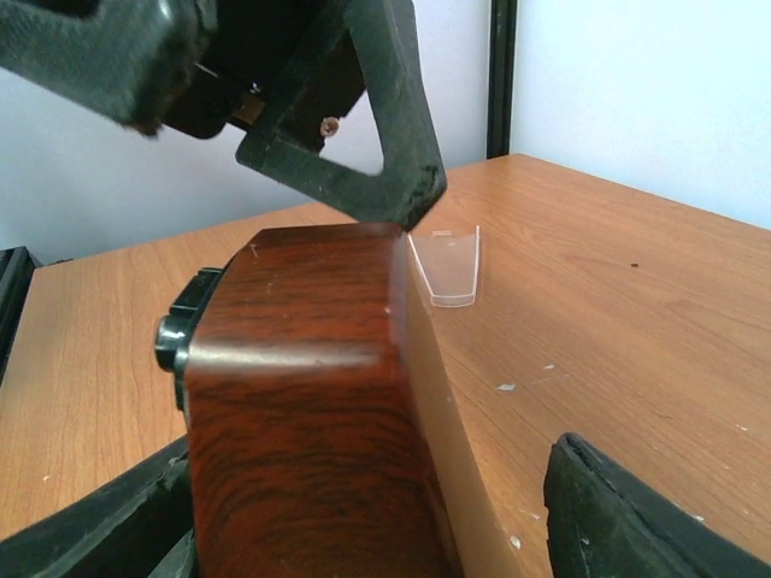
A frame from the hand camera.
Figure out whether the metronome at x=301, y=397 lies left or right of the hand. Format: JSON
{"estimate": "left"}
